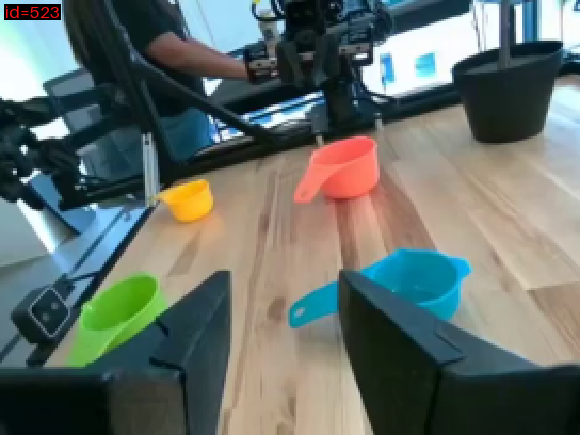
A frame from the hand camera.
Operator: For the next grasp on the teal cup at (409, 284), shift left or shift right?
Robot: Right
